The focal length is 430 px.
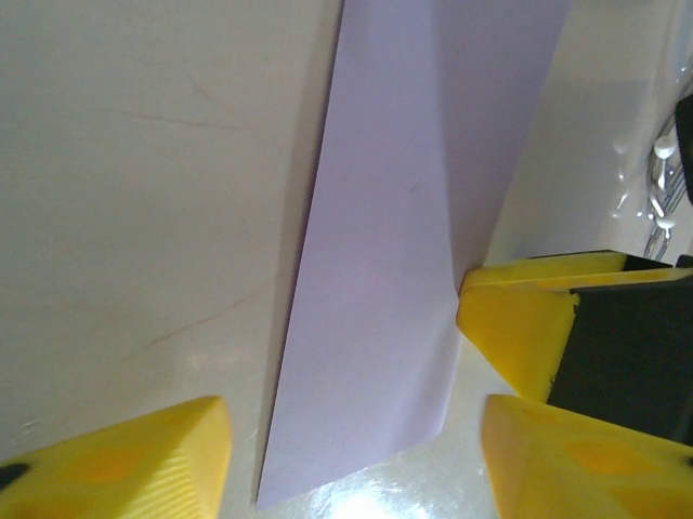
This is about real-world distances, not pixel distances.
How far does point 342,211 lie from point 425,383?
95 millimetres

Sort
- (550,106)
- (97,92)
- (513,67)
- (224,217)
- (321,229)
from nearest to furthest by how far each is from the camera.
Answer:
1. (97,92)
2. (224,217)
3. (321,229)
4. (513,67)
5. (550,106)

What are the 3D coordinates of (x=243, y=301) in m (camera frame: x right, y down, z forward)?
(-0.026, 0.011, 0.106)

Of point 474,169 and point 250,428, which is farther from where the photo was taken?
point 474,169

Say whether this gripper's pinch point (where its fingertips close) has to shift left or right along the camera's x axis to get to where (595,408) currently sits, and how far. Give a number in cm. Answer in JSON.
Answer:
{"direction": "right", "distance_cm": 6.4}

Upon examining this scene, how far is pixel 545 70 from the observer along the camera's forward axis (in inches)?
6.81

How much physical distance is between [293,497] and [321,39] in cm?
14.0

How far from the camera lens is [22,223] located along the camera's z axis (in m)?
0.072

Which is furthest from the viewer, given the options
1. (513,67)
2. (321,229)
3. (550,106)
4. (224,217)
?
(550,106)

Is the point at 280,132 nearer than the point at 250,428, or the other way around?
the point at 280,132

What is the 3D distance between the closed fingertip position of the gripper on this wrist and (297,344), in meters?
0.036

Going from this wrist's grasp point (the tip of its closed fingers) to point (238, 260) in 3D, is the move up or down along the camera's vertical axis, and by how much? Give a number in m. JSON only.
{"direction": "up", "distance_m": 0.035}

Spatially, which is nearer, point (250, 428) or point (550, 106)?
point (250, 428)

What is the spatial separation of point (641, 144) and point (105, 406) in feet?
1.099

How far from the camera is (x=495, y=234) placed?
0.184 meters

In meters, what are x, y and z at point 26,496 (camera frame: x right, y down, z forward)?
(-0.044, 0.032, 0.057)

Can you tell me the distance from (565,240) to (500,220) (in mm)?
82

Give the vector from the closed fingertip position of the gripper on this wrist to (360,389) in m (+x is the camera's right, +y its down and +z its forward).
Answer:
(0.003, 0.011, 0.057)

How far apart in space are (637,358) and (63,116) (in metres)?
0.136

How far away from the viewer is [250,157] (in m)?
0.097

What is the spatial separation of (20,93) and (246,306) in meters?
0.062

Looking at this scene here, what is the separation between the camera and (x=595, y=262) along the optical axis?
0.165m

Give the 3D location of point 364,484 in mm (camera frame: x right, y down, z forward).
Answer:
(7, 91, 171)

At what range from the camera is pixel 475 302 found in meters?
0.159

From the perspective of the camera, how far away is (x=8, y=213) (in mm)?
70

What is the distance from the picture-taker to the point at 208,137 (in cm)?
8.9

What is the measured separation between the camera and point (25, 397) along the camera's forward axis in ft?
0.262
